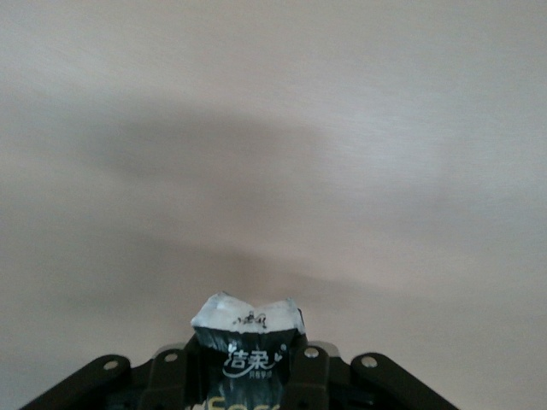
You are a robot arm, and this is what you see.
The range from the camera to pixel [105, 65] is 178 millimeters.
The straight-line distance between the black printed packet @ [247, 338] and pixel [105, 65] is 160 millimeters.
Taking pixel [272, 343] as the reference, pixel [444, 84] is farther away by 53 millimeters.
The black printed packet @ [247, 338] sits 121 millimeters from the camera.
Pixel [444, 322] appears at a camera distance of 201 millimeters.
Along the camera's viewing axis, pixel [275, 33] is 173 millimeters out.
